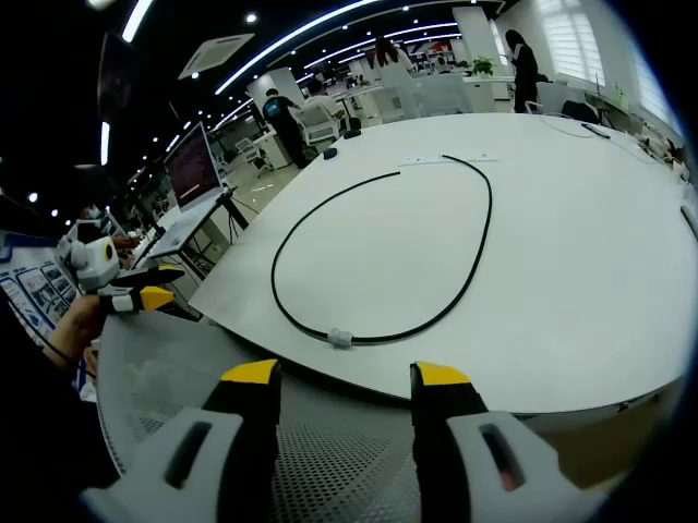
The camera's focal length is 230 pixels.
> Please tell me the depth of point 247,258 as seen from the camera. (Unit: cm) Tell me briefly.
Roughly 55.7 cm.
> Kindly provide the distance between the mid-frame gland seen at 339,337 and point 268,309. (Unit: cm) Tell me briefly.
About 17.0 cm apart.
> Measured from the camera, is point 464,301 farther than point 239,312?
no
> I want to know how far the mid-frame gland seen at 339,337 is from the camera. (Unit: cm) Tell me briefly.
That's 29.5 cm.
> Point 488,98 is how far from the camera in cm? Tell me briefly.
It's 183.8 cm away.
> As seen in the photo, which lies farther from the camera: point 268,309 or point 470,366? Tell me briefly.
That's point 268,309.
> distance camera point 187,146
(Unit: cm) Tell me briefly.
Maybe 54.8 cm.
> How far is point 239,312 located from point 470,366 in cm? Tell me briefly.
About 41.7 cm apart.
